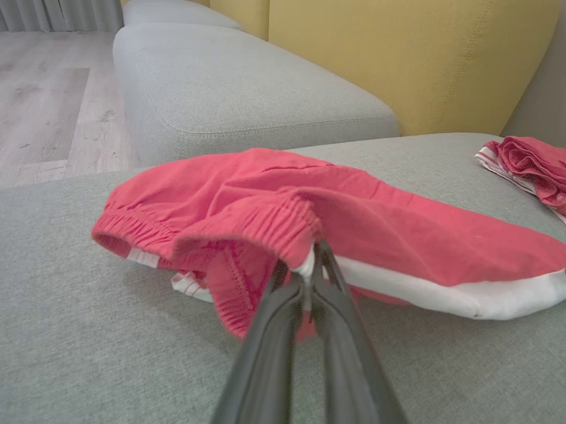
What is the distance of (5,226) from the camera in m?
0.229

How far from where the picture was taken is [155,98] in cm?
58.4

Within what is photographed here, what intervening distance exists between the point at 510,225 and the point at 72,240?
359 millimetres

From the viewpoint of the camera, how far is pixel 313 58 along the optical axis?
3.515 feet

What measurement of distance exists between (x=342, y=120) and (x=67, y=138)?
104.9 cm

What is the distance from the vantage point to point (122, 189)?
19.3cm

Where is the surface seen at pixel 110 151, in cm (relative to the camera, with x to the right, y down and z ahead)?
(-60.3, -21.4, 105.9)

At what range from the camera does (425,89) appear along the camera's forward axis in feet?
2.156

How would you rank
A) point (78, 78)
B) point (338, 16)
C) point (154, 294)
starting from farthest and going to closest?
point (78, 78)
point (338, 16)
point (154, 294)

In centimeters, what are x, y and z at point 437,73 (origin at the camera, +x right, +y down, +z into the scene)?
(34.6, -31.1, 62.6)

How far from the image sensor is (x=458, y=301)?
0.147 metres

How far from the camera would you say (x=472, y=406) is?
14.2 centimetres

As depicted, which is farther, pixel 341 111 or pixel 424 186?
pixel 341 111

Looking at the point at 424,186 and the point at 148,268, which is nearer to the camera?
the point at 148,268

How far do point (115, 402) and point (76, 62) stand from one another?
2.383 metres

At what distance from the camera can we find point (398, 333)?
17.0 centimetres

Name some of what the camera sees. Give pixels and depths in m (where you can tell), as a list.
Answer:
- yellow backrest (412, 52): 0.672 m
- garment (305, 224)

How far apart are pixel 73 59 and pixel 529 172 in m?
2.511
